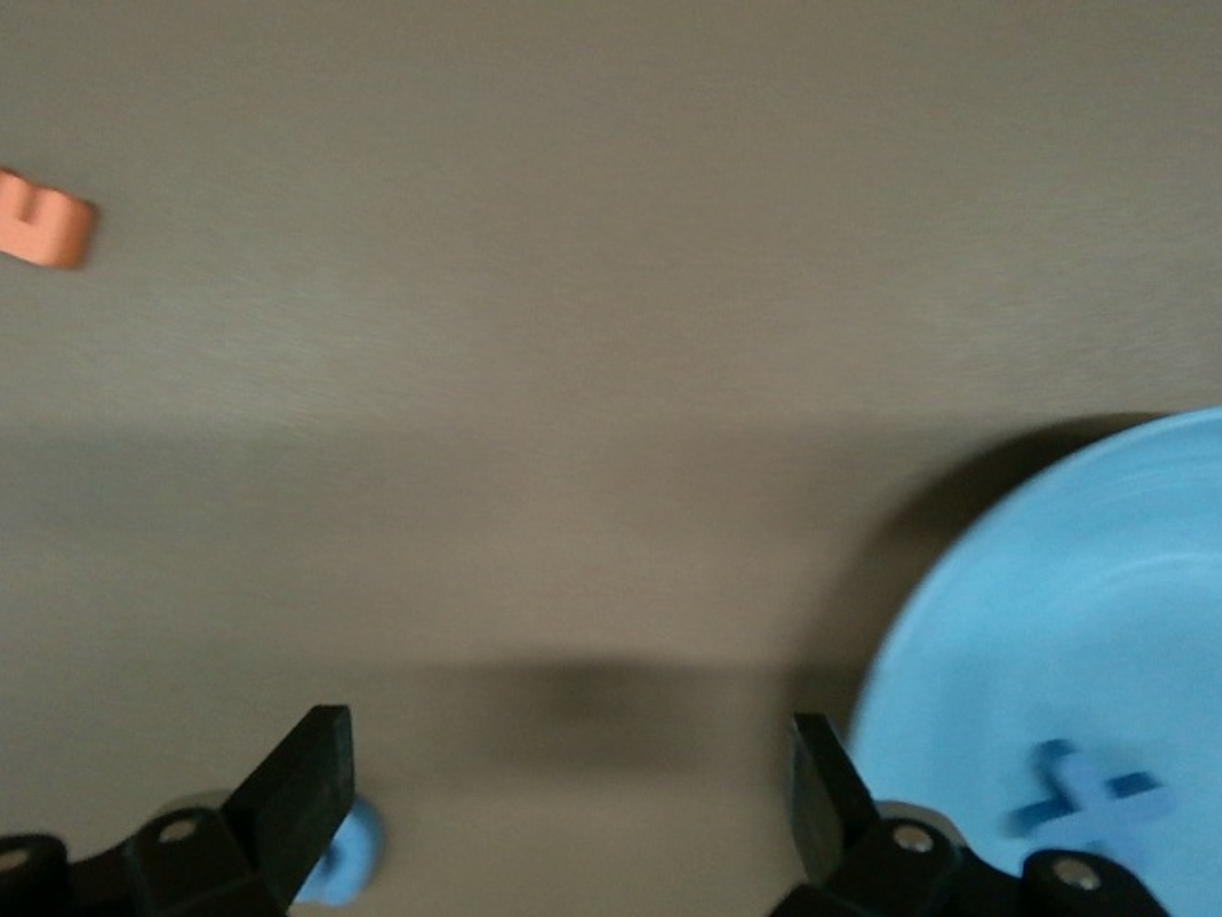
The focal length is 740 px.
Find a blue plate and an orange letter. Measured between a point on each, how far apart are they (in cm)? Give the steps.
Blue plate: pixel (1058, 644), depth ≈ 19.5 cm
Orange letter: pixel (44, 224), depth ≈ 19.5 cm
Offset across the image ≈ 29.2 cm
Depth offset = 19.5 − 19.5 = 0.0 cm
Straight-line distance = √(offset across the image² + depth offset²) = √(29.2² + 0.0²) = 29.2 cm
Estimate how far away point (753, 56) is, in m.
0.193
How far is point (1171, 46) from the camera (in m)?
0.191
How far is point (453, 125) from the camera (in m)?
0.196
